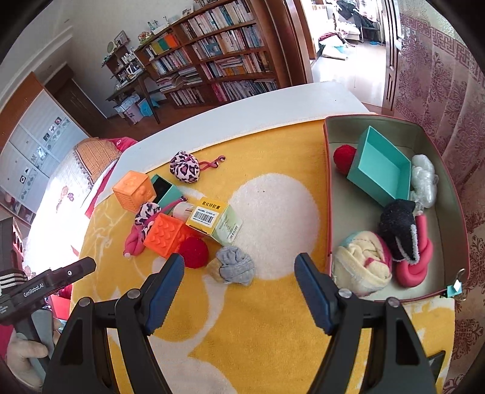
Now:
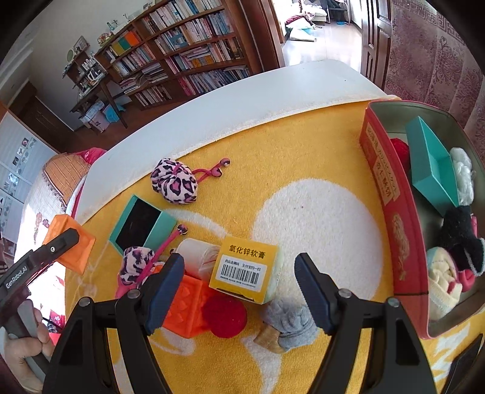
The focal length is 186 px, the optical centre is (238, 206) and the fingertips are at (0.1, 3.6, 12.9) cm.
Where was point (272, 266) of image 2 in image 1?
[222, 214]
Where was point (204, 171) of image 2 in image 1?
[207, 163]
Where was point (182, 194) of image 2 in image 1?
[187, 175]
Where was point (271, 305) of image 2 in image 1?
[223, 247]
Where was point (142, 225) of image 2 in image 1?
[158, 193]
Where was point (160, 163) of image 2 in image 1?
[177, 153]
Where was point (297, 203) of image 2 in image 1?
[261, 189]
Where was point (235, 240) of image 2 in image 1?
[206, 199]
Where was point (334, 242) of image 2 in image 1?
[280, 216]
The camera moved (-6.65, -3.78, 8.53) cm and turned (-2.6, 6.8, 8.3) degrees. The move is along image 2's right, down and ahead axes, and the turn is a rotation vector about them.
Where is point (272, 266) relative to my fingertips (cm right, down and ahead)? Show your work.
Match in image 1: (222, 214)
Lens distortion: small
Without the rotation = (222, 214) rotated by (2.6, -6.8, -8.3) degrees = (200, 210)
Disparity in x = 200 - 272 = -72 px
Pixels from centre = 200 - 238 = -38 px
Depth = (focal length * move right - pixels from centre * move ahead) / disparity = (186 * (-6.65) - (-38) * 8.53) / (-72) = (-1236.9 - (-324.14)) / (-72) = -912.76 / (-72) = 12.7 cm
Right of the camera ~ 2.4 cm
Down from the camera ~ 4.3 cm
From the fingertips = (right, down, depth) - fingertips = (2.4, 4.3, 12.7) - (0.1, 3.6, 12.9) = (2.3, 0.7, -0.2) cm
Between the fingers? maybe
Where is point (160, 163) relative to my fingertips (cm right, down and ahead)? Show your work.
Match in image 1: (177, 153)
Lens distortion: small
Without the rotation = (177, 153) rotated by (2.6, -6.8, -8.3) degrees = (142, 152)
Disparity in x = 142 - 160 = -18 px
Pixels from centre = 142 - 238 = -96 px
Depth = (focal length * move right - pixels from centre * move ahead) / disparity = (186 * (-6.65) - (-96) * 8.53) / (-18) = (-1236.9 - (-818.88)) / (-18) = -418.02 / (-18) = 23.2 cm
Right of the camera ~ -10.6 cm
Down from the camera ~ -5.8 cm
From the fingertips = (right, down, depth) - fingertips = (-10.6, -5.8, 23.2) - (0.1, 3.6, 12.9) = (-10.7, -9.4, 10.3) cm
Between the fingers? no
